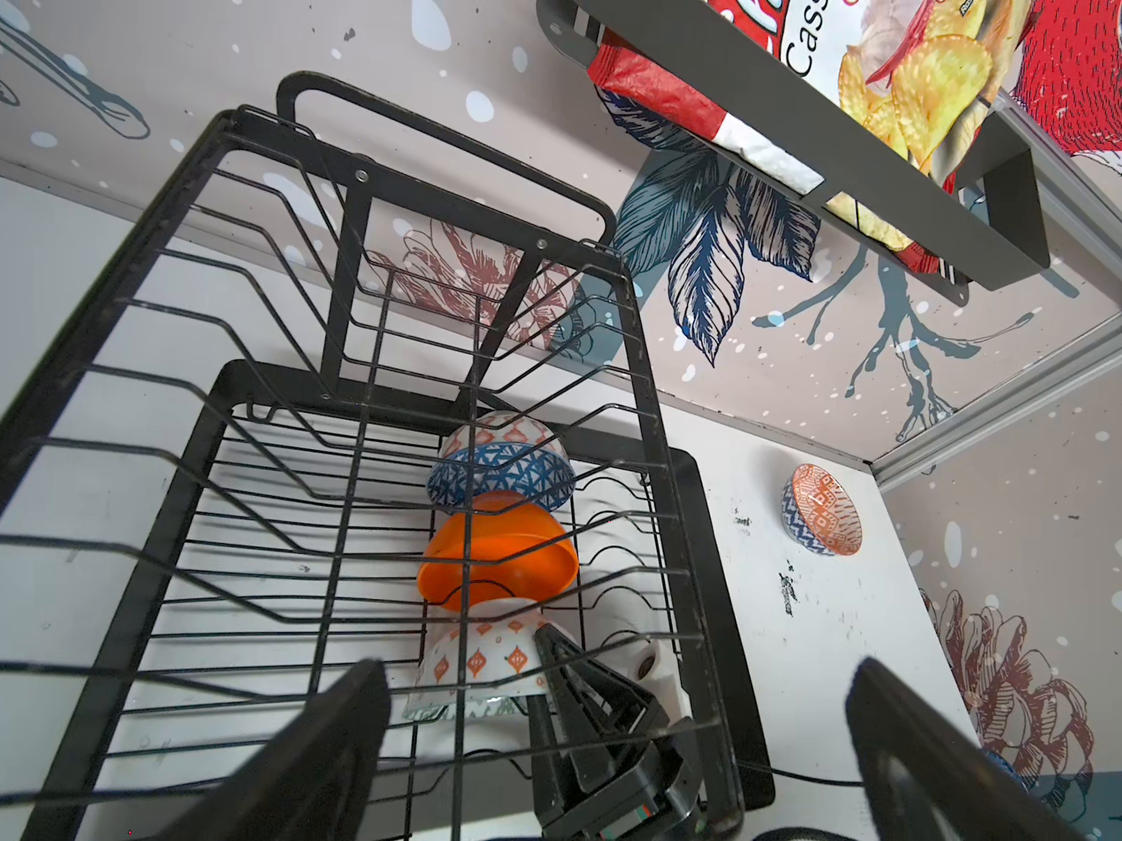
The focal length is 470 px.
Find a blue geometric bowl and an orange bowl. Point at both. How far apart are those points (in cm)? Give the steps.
Blue geometric bowl: at (540, 474), depth: about 36.8 cm
Orange bowl: at (535, 576), depth: about 37.5 cm
Gap across the image: about 7.6 cm
Depth gap = 37.5 - 36.8 = 0.7 cm
Total distance = sqrt(gap across the image^2 + depth gap^2) = sqrt(7.6^2 + 0.7^2) = 7.6 cm
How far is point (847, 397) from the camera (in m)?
0.732
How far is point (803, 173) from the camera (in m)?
0.299
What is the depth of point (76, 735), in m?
0.224
